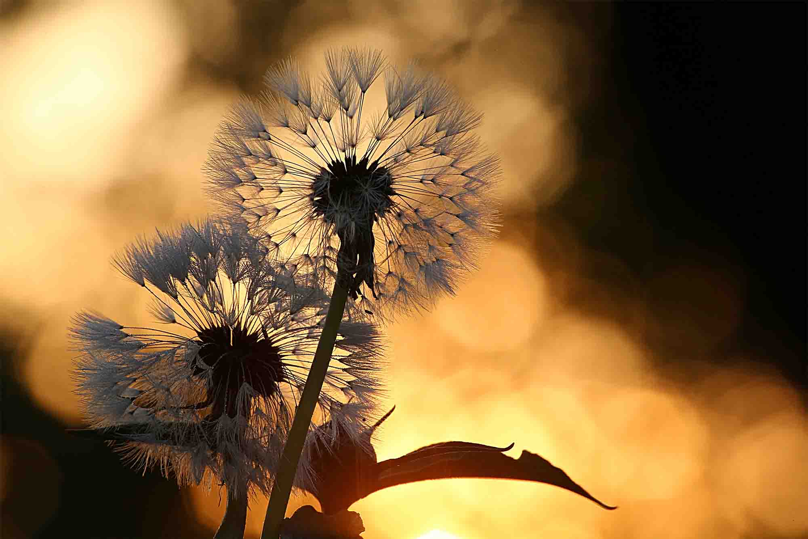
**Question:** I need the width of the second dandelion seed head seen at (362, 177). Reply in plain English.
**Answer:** Best guess: 4.5 centimetres.

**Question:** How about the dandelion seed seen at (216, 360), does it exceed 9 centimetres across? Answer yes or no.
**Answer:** no

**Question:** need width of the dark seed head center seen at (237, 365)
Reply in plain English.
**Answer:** About 1.4 centimetres, judging by the image.

